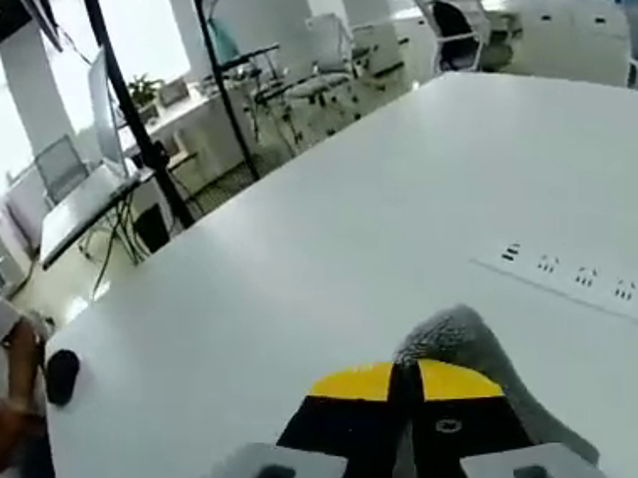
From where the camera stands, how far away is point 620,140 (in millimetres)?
388

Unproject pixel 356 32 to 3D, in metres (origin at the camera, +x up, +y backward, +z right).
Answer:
(2.177, -3.305, 0.309)

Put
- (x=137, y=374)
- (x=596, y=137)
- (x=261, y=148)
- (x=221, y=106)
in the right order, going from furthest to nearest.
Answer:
1. (x=261, y=148)
2. (x=221, y=106)
3. (x=596, y=137)
4. (x=137, y=374)

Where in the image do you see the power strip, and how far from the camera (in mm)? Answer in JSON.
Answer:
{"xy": [616, 295], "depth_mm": 233}

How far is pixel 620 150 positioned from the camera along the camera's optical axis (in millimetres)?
371

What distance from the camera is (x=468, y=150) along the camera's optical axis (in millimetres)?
516

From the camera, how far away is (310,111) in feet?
10.066

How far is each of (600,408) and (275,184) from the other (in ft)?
1.946

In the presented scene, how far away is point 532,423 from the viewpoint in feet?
0.606

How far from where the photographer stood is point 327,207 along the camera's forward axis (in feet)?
1.715

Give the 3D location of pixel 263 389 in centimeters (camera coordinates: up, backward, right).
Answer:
(-14.2, -31.4, -5.8)

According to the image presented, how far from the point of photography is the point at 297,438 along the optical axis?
72mm

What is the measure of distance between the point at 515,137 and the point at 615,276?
1.085ft

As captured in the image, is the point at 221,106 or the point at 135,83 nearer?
the point at 221,106

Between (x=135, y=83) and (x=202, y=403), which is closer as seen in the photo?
(x=202, y=403)

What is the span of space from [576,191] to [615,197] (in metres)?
0.053

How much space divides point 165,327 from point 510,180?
0.500 m

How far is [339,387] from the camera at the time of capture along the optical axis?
0.311 feet
